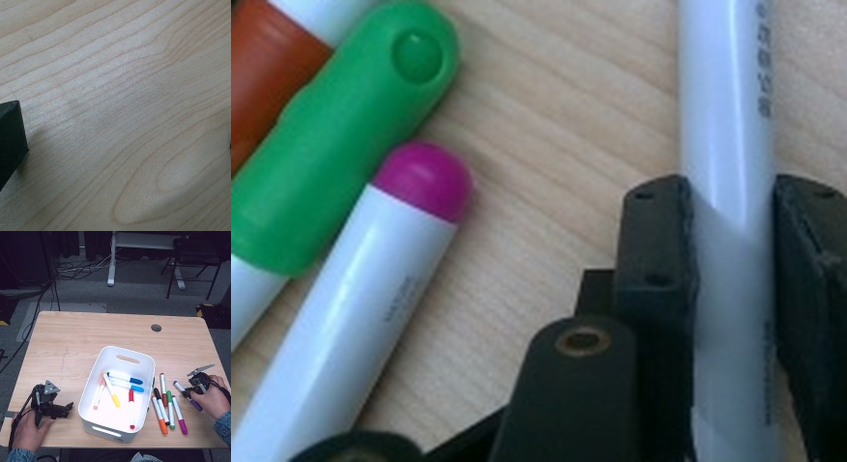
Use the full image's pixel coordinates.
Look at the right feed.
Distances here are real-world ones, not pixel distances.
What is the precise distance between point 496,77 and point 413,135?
1.7cm

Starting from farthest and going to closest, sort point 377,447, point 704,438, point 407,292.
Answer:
point 407,292 → point 704,438 → point 377,447

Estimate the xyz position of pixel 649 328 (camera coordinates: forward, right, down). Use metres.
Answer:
(0.069, 0.012, 0.010)

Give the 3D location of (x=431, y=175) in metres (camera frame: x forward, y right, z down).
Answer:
(0.106, -0.016, -0.009)

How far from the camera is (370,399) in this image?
11.9cm

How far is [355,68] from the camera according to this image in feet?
0.348

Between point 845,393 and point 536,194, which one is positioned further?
point 536,194

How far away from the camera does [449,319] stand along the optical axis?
0.117 metres

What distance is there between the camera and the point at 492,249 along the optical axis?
11.6 centimetres

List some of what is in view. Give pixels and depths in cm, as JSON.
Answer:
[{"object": "purple marker", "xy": [725, 93], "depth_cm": 8.4}]

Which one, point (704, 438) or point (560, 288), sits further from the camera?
point (560, 288)

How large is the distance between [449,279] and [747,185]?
5.5 centimetres

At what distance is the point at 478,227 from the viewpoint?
0.117 m

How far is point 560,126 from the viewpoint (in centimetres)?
11.5

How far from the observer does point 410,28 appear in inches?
4.17

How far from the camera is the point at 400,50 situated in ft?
0.346

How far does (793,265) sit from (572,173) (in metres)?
0.047

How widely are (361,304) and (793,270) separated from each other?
0.208 ft
